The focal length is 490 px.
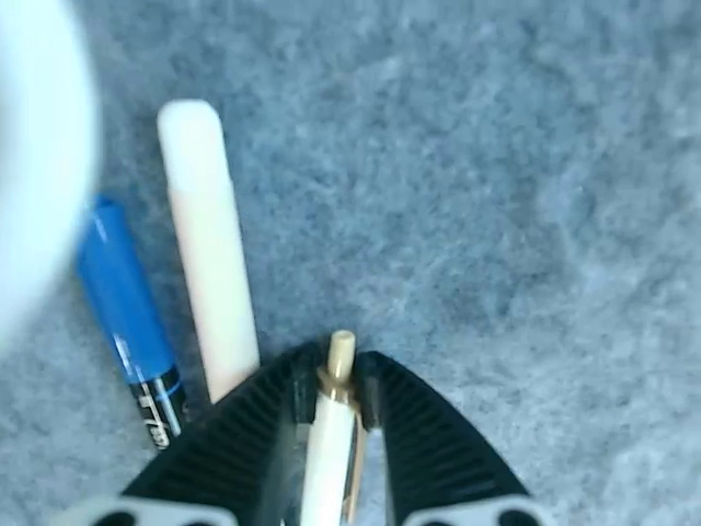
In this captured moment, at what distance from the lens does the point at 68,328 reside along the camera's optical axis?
0.382ft

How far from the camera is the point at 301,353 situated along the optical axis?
114 millimetres

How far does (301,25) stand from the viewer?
9.1 cm

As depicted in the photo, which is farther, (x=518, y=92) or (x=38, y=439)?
(x=38, y=439)

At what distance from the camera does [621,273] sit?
0.109m

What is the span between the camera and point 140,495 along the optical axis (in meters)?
0.076

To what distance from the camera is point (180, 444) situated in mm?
88

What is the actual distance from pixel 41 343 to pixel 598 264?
0.427 ft

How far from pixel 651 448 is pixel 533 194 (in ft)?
0.258

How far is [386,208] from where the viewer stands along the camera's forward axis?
105mm

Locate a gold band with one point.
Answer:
[337,387]

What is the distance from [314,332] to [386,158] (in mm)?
44

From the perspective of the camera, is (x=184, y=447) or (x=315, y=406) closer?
(x=184, y=447)

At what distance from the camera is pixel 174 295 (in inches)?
4.45

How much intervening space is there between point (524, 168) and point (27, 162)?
0.102 metres

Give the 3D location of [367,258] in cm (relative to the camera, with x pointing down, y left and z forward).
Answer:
(-0.1, -0.1, 10.9)

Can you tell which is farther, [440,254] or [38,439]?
[38,439]

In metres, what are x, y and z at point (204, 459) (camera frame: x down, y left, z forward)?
(0.034, 0.027, 0.085)
